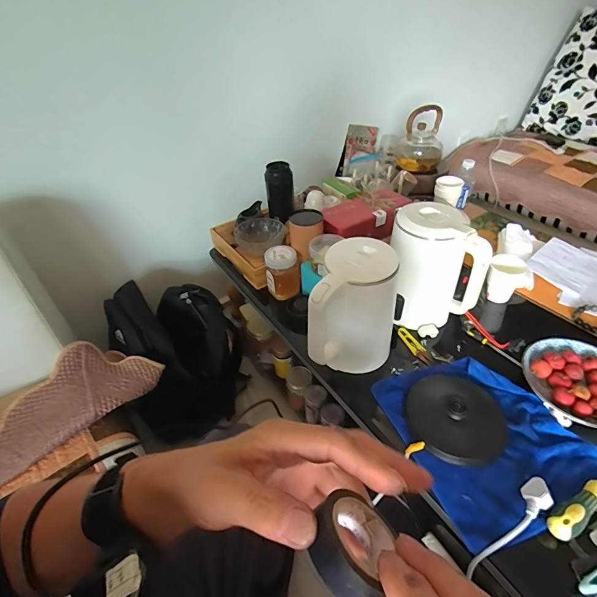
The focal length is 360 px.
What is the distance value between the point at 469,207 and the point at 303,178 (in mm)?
539

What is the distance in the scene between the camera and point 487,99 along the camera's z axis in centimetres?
162.1

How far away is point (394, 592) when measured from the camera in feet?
0.53

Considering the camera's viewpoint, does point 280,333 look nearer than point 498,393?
No

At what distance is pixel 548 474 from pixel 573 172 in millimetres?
1293

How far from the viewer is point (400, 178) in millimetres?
1016

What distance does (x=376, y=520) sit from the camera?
0.681 feet

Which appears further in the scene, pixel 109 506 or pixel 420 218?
pixel 420 218

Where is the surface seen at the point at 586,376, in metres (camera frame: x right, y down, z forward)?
(0.481, 0.131, 0.595)

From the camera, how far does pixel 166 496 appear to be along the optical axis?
243 millimetres

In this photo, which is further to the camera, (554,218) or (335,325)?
(554,218)

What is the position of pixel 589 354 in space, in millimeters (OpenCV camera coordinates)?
(507, 98, 619)

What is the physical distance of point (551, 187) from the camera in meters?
1.31

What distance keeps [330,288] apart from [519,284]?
474 millimetres

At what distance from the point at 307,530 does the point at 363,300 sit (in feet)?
1.34

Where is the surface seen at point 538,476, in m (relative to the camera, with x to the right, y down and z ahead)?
(0.325, 0.241, 0.484)

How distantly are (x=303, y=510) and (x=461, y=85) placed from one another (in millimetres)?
1805

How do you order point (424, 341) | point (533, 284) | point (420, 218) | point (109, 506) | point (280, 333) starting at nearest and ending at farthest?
point (109, 506) → point (420, 218) → point (424, 341) → point (533, 284) → point (280, 333)

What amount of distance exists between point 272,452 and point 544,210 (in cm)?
151.2

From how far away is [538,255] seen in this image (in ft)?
2.79

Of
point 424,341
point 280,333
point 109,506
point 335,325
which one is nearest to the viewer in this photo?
point 109,506

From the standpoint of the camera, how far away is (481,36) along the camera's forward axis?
4.652 ft

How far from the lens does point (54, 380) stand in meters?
0.72
